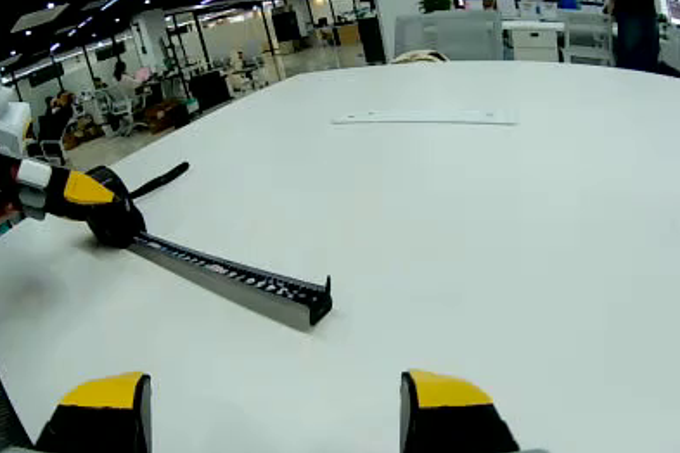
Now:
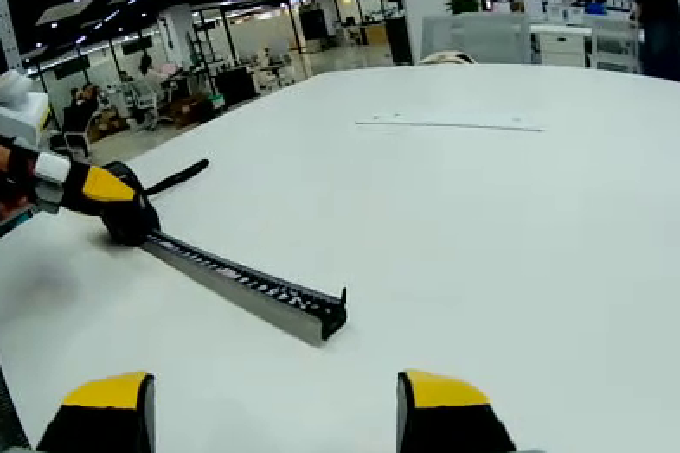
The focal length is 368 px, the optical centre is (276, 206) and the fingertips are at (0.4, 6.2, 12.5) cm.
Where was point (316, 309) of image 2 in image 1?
[303, 298]
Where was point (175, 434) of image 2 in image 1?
[172, 433]
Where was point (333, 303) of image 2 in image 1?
[318, 291]
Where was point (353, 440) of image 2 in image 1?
[352, 438]
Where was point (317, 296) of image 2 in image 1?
[303, 285]
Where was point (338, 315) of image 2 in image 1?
[324, 302]
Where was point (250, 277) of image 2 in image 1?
[237, 271]
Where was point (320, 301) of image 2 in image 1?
[307, 290]
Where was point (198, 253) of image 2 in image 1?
[185, 251]
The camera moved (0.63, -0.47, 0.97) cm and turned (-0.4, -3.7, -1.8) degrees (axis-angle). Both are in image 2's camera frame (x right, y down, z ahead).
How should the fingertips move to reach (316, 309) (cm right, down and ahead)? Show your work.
Same point in image 1: (303, 298)
Lens distortion: small
With the camera's turn undone = (303, 298) rotated by (0.4, 3.7, 1.8) degrees = (324, 297)
Shift in y = 297 − 309 = -12 px
Pixels from centre = 297 − 206 = 91 px
Depth = (focal length × move down − pixels from centre × move ahead) ÷ shift = (368 × (-0.47) − 91 × 0.97) ÷ (-12) = (-172.96 − 88.27) ÷ (-12) = -261.23 ÷ (-12) = 21.8 cm
Right of the camera ≈ 2.4 cm
Down from the camera ≈ 6.3 cm
From the fingertips = (right, down, depth) − fingertips = (2.4, 6.3, 21.8) − (0.4, 6.2, 12.5) = (2.0, 0.1, 9.3) cm
If I closed now, would that point be between the fingertips? no
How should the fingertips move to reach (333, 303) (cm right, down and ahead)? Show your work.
Same point in image 1: (318, 291)
Lens distortion: too large to triangulate
Depth by eye ≈ 20.9 cm
Right of the camera ≈ 3.3 cm
Down from the camera ≈ 5.7 cm
From the fingertips = (right, down, depth) − fingertips = (3.3, 5.7, 20.9) − (0.4, 6.2, 12.5) = (2.9, -0.5, 8.4) cm
If I closed now, would that point be between the fingertips? no
